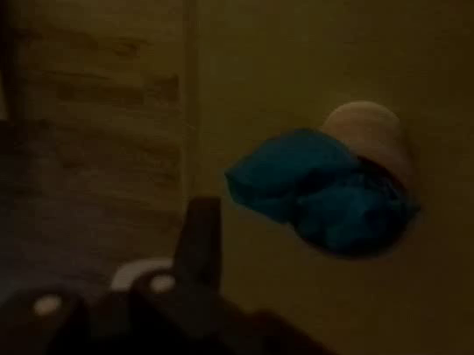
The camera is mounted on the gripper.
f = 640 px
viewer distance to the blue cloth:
19.3 inches
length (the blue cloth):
5.2 inches
